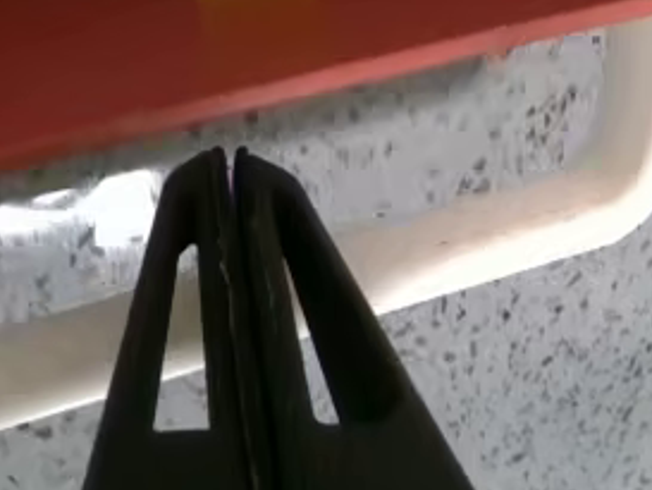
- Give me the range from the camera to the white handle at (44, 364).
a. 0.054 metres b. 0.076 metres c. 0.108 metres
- c
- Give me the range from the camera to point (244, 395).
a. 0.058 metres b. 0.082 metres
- b
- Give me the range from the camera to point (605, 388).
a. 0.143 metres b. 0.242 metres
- b
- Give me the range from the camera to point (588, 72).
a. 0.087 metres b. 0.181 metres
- b
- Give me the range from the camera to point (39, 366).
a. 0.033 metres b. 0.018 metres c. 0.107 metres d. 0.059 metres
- c
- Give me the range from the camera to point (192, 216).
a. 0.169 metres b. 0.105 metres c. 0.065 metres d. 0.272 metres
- b
